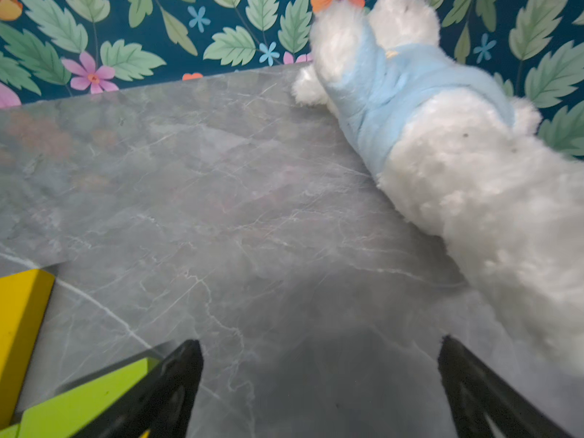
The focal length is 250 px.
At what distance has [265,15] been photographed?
12.81 inches

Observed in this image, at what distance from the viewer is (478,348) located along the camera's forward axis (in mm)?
148

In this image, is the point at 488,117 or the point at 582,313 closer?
the point at 582,313

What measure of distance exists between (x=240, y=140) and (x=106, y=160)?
0.143 m

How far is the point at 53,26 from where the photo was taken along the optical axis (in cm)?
30.8

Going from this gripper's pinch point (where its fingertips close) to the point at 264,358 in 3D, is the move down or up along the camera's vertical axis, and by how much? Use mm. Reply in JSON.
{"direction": "down", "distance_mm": 32}

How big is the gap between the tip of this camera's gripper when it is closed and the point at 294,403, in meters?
0.067

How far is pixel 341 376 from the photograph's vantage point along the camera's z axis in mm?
147

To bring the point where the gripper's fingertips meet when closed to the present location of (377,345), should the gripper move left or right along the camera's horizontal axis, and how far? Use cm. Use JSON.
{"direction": "right", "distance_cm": 4.6}

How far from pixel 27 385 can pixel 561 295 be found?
269 mm

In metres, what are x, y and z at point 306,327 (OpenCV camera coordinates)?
(0.010, 0.067, 0.164)

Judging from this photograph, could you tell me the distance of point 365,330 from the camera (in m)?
0.159

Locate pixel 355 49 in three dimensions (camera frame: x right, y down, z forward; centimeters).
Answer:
(4.2, -10.4, 15.6)

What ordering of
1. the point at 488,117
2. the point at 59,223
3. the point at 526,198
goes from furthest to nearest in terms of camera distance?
1. the point at 59,223
2. the point at 488,117
3. the point at 526,198

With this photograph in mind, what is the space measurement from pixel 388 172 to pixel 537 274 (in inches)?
3.68

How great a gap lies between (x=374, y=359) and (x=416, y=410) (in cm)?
3.0

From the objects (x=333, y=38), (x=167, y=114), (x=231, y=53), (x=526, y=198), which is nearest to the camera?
(x=526, y=198)

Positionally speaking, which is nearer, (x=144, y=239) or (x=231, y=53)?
(x=144, y=239)

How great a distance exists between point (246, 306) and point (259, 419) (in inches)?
2.36

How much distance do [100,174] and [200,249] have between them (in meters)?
0.150

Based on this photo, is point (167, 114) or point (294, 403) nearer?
point (294, 403)

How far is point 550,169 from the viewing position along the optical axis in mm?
95

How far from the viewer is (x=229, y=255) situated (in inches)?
7.82

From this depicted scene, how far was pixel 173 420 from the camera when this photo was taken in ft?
0.281

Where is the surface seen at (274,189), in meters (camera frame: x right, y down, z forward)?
(-0.015, -0.027, 0.234)

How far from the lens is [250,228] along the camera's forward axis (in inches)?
8.32

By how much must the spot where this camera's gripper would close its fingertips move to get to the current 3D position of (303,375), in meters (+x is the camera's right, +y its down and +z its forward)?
(-0.001, 0.038, 0.053)
